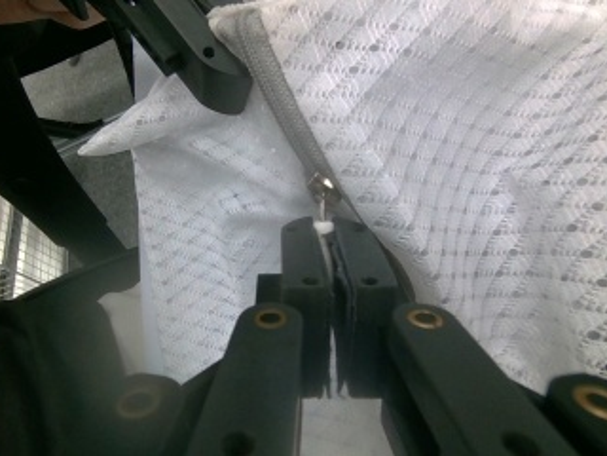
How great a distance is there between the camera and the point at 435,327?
6.9 cm

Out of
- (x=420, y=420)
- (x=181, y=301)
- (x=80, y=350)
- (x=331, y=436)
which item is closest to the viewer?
(x=420, y=420)

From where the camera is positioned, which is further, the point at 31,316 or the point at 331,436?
the point at 31,316

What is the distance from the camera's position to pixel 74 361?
9.89 inches

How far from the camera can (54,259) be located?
3.341 ft

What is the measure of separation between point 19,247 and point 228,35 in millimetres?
1063

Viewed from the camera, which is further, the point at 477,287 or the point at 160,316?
the point at 160,316

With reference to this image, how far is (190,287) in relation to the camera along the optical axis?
0.524 feet

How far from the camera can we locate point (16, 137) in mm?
308

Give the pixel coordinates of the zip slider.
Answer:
(321, 185)

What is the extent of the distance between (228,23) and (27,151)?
0.297 m

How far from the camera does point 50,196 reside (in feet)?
1.188

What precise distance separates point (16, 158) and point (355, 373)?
1.157 feet

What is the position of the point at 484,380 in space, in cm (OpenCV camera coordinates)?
(2.4, 2.0, 5.6)

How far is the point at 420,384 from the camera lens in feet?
0.193

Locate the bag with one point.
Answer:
[499,143]

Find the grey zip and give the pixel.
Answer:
(277, 105)

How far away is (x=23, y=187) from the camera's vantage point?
344 millimetres

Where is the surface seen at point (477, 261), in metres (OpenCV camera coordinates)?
(0.053, 0.010, 0.128)

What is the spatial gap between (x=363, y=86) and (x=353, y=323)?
0.070m
